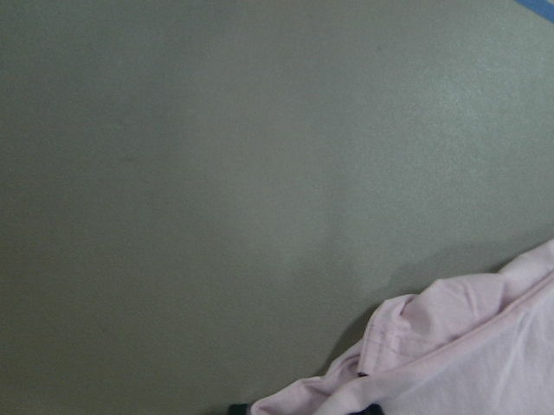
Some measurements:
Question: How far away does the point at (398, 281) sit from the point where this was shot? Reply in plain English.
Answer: The distance from the camera to the point at (398, 281) is 17.4 cm.

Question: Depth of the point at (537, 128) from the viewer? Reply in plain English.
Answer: In this image, the depth of the point at (537, 128) is roughly 19.4 cm.

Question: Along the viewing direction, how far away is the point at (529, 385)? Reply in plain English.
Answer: From the viewpoint of this photo, the point at (529, 385) is 16.5 cm away.

